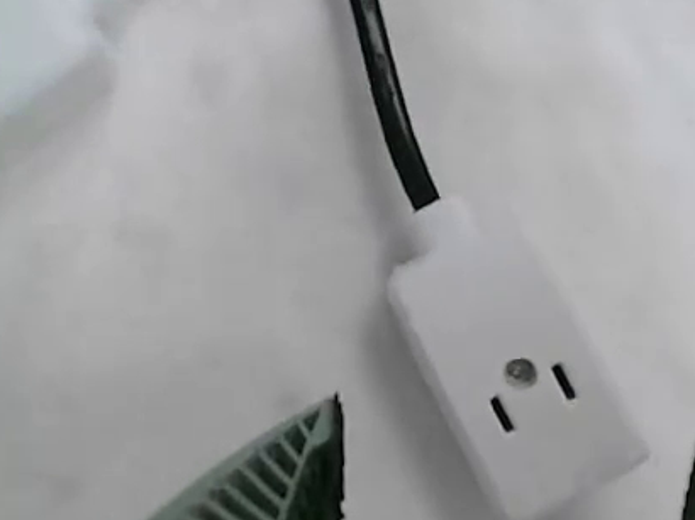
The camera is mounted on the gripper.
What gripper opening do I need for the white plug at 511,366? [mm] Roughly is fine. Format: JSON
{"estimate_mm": 28}
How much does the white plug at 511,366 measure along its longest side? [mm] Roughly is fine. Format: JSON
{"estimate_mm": 57}
